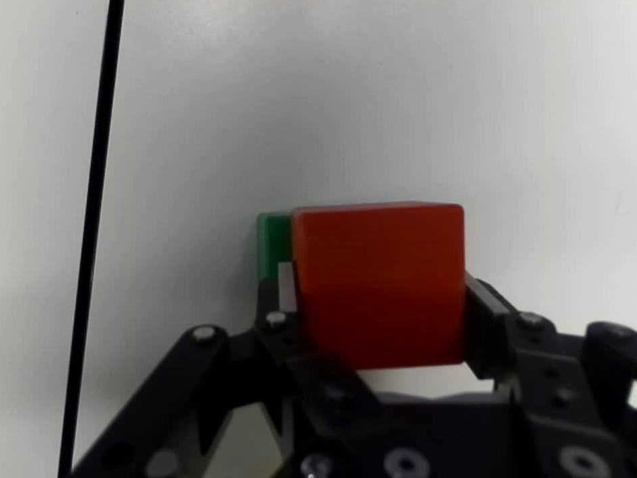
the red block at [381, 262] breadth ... 2.1 inches
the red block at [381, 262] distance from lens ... 5.6 inches
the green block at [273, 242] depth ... 7.7 inches
